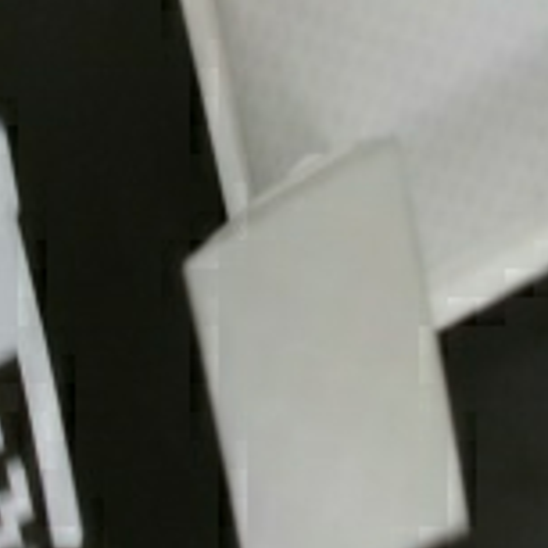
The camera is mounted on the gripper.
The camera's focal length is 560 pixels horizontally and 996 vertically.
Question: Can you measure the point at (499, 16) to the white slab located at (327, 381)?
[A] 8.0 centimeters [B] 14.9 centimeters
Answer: [B] 14.9 centimeters

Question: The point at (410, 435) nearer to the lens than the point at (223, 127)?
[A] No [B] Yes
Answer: [B] Yes

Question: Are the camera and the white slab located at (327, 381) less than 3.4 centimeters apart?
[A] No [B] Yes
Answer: [A] No

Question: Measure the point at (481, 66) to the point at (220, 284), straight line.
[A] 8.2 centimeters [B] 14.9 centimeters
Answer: [B] 14.9 centimeters

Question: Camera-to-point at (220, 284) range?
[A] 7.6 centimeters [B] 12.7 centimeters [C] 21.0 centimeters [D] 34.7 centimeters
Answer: [A] 7.6 centimeters

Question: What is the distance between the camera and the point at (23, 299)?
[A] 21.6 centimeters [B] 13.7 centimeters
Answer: [A] 21.6 centimeters

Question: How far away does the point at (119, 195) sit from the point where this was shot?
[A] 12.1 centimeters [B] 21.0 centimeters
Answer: [B] 21.0 centimeters

